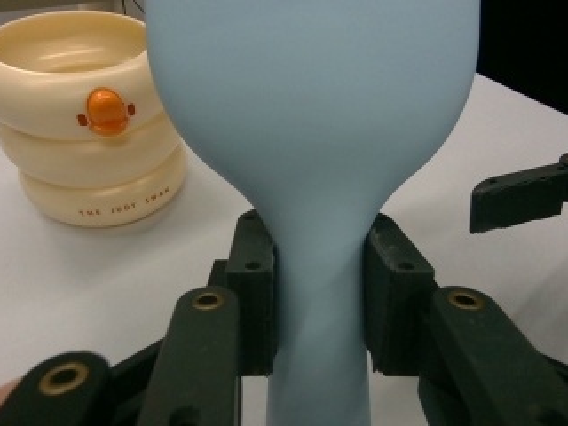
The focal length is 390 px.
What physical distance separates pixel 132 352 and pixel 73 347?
0.094ft

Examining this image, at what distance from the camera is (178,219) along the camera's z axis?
0.25 m

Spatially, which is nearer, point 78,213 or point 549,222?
point 78,213

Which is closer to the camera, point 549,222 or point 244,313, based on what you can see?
point 244,313

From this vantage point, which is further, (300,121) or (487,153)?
(487,153)

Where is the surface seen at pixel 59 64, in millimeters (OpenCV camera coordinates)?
(-139, -92, 236)

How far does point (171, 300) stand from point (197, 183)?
0.10m

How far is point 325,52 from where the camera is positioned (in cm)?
6.9

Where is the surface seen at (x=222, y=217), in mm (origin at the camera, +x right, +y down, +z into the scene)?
(-41, 3, 260)

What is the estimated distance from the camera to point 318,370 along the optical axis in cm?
8.2

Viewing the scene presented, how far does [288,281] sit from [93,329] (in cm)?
15.1

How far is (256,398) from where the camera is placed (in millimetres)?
181

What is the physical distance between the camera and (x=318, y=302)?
86 millimetres

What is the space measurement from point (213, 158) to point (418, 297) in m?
0.05

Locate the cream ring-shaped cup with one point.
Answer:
(77, 116)

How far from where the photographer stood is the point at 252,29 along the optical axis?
0.222 ft

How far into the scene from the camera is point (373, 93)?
0.237ft

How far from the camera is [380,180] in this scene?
8.3 cm
